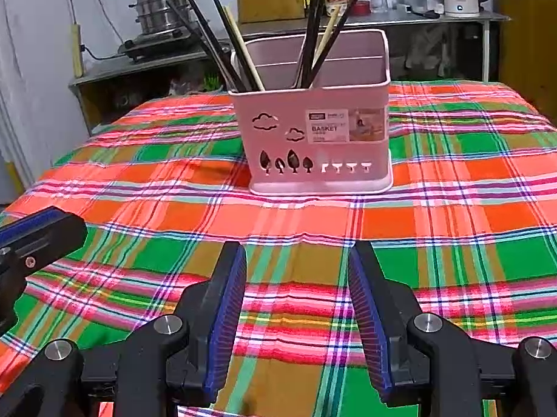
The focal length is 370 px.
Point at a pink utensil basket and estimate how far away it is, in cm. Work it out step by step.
Position in the image: (318, 139)
Opposite edges: (236, 115), (387, 110)
Apparent size = sqrt((387 - 236)^2 + (115 - 110)^2) = 151 px
Physical size ≈ 13.8 cm
Distance = focal length * physical size / apparent size = 370 * 13.8 / 151 = 33.8 cm
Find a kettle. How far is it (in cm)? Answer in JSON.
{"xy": [463, 0], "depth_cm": 123.1}
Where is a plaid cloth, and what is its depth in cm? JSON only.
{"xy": [507, 230], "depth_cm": 26.8}
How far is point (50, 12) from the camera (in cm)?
122.1
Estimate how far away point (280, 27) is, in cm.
142.1
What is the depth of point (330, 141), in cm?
34.4
